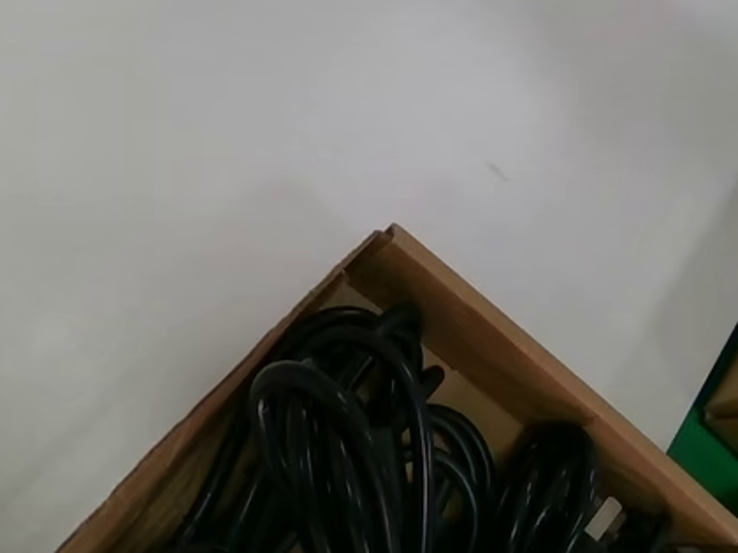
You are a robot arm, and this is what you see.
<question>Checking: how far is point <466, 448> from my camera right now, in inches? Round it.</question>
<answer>The camera is 10 inches from point <466, 448>.</answer>
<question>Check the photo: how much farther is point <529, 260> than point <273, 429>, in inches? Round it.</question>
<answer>About 5 inches.</answer>
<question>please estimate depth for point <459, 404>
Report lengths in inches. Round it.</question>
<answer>It's roughly 11 inches from the lens.</answer>
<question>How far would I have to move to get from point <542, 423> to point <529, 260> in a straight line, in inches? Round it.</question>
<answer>Somewhere around 3 inches.</answer>
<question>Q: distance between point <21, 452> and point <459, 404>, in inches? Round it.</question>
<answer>Estimated: 6 inches.</answer>
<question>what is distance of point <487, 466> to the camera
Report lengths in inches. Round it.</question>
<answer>Depth: 10 inches.</answer>
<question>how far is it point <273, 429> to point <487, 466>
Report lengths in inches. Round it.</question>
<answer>Looks like 4 inches.</answer>
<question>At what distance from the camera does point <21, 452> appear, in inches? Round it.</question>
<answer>The depth is 9 inches.</answer>
